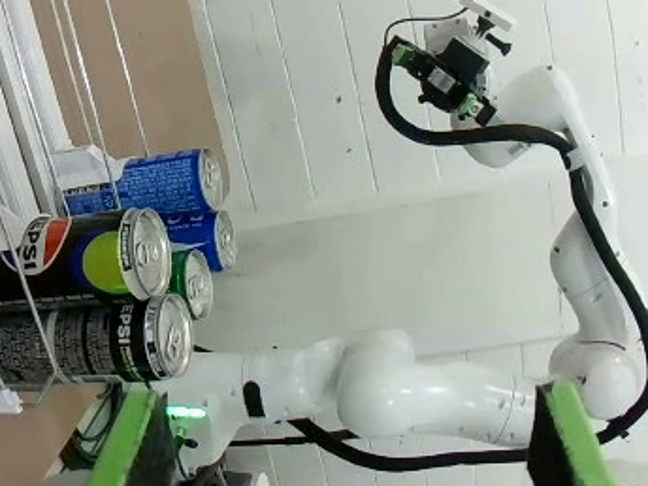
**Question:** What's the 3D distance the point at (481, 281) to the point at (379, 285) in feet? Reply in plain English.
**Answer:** The point at (481, 281) and the point at (379, 285) are 1.0 feet apart.

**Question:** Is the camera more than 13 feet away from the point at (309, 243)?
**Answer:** No

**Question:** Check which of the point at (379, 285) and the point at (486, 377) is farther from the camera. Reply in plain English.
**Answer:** Given the point at (379, 285) and the point at (486, 377), the farther one from the lens is the point at (379, 285).

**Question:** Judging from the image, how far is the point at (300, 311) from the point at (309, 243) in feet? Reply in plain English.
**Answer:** A string stretched from the point at (300, 311) to the point at (309, 243) would measure 0.7 feet.

